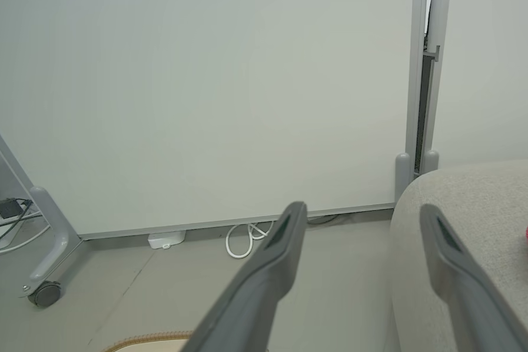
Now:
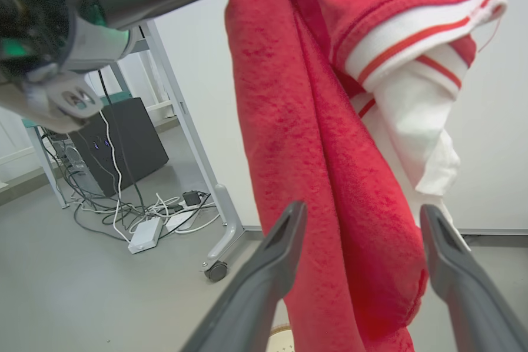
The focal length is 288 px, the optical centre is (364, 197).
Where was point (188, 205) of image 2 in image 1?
[4, 217]
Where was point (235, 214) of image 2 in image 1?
[64, 222]
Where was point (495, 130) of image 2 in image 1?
[348, 112]
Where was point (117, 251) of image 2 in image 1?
out of view
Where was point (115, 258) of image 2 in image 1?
out of view
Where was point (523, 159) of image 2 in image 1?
[376, 139]
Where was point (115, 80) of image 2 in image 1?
out of view
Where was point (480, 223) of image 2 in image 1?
[349, 203]
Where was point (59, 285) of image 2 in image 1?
out of view
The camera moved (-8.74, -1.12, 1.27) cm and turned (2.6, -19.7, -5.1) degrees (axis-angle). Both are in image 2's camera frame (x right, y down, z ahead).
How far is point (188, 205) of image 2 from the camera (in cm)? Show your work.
In image 1: (4, 217)
Lens distortion: too large to triangulate
Estimated depth ≈ 129.9 cm
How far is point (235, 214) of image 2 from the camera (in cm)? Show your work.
In image 1: (64, 222)
Lens distortion: too large to triangulate
Estimated depth ≈ 96.8 cm
